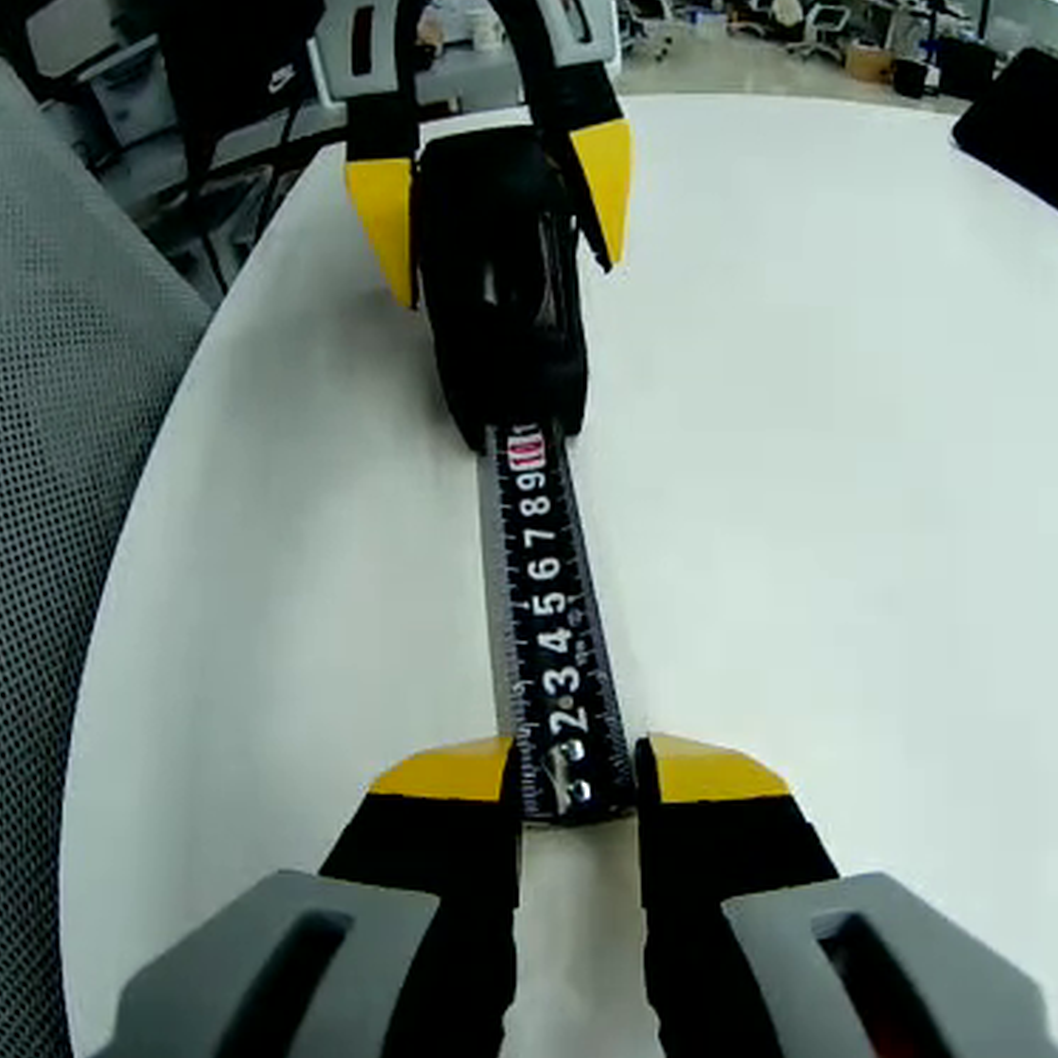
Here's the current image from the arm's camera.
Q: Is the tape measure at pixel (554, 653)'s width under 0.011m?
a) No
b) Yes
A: a
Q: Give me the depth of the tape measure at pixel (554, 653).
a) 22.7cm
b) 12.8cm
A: b
